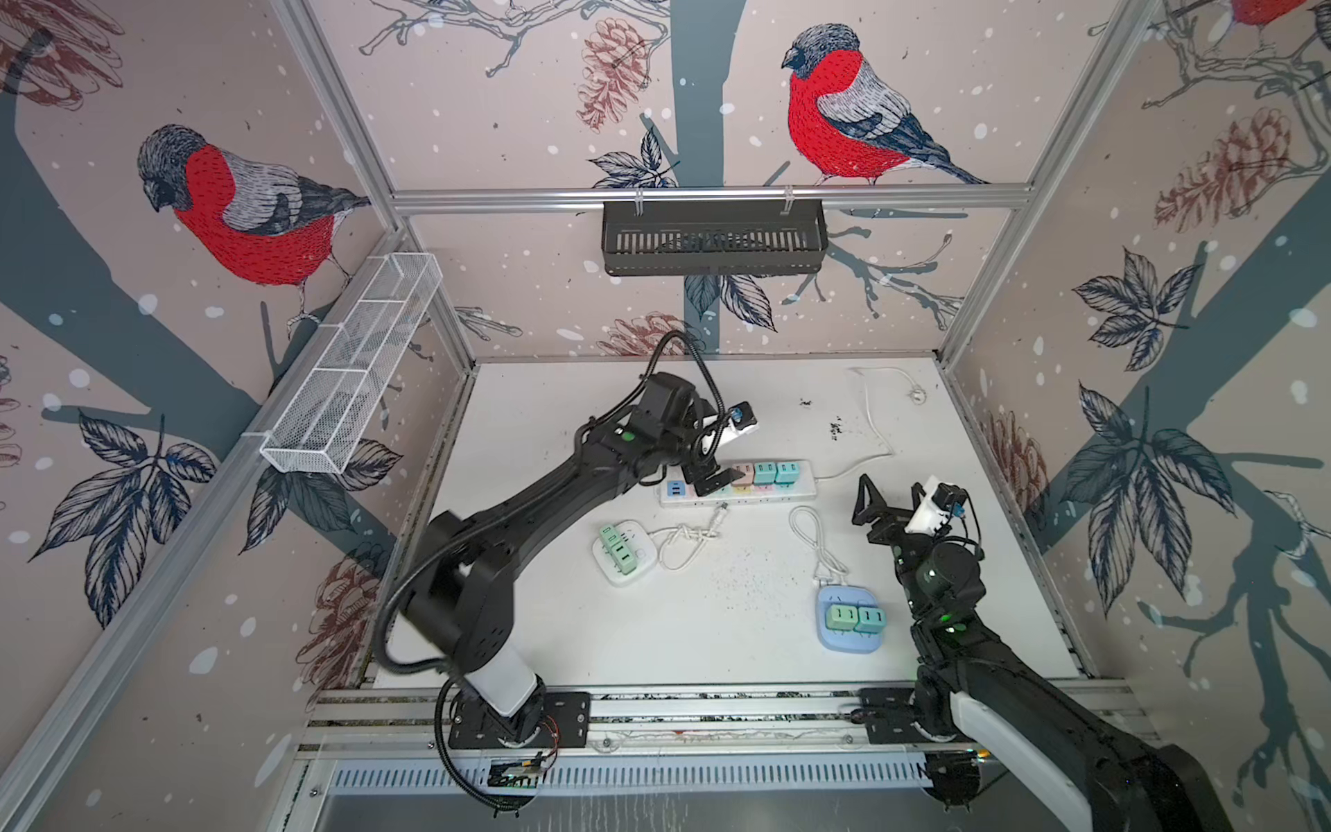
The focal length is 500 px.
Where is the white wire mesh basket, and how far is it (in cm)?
(342, 376), 77.8 cm
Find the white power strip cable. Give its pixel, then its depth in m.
(863, 436), 1.083 m
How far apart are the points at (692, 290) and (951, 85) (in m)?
0.589
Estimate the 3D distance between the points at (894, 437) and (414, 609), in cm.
94.0
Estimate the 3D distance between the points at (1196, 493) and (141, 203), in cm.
129.1
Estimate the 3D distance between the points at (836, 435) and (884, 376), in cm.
21.6
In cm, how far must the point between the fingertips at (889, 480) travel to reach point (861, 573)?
18.5
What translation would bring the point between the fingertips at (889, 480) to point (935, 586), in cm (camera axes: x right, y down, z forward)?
-1.8, 10.3, -18.4
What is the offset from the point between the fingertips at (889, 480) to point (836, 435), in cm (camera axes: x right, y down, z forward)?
-0.4, -5.5, 26.4
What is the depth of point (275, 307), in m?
0.706
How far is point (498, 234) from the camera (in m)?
1.021
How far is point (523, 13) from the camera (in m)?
0.758
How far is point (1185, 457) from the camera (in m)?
0.654
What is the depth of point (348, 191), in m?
0.863
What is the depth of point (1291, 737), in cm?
56.0
